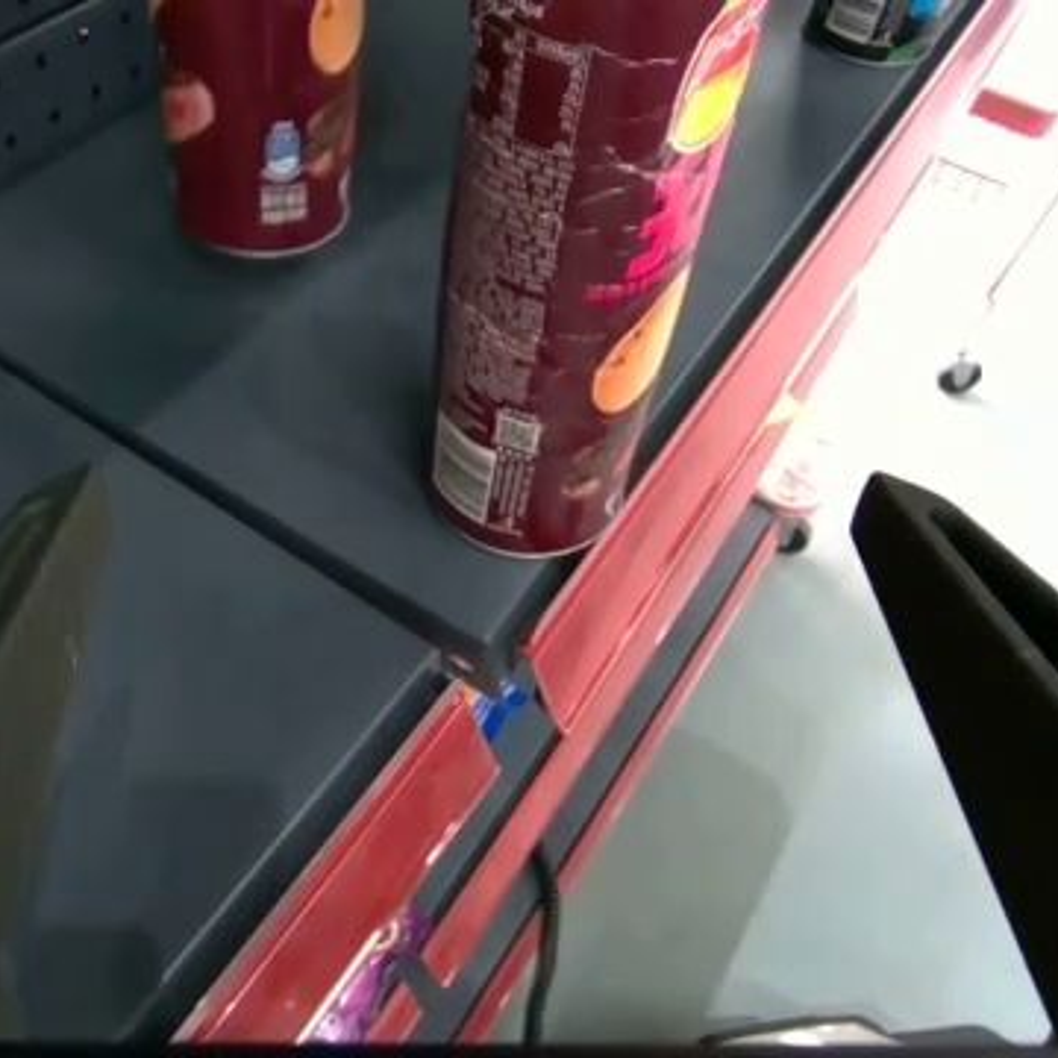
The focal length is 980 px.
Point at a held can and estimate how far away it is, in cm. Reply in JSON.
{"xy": [254, 121], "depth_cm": 30.1}
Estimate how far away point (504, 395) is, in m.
0.256
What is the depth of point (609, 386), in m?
0.252
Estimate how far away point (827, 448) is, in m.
1.521
